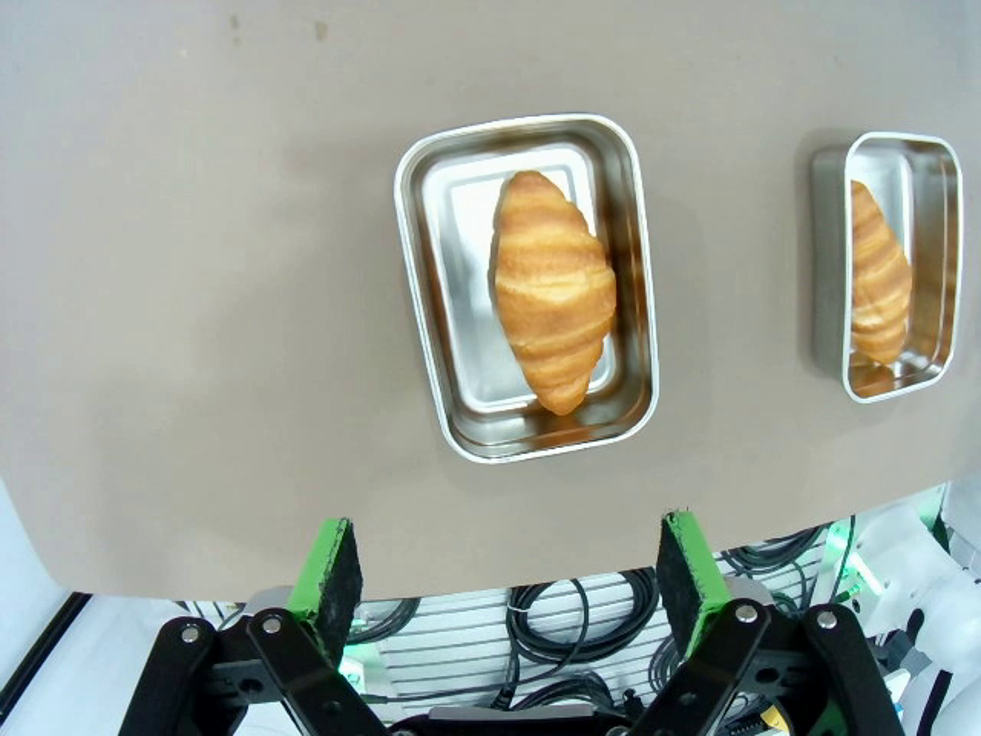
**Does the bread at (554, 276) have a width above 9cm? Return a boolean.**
False

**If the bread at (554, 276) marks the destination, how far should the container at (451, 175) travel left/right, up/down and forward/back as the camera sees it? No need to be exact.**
Right: 6cm, down: 7cm, back: 2cm.

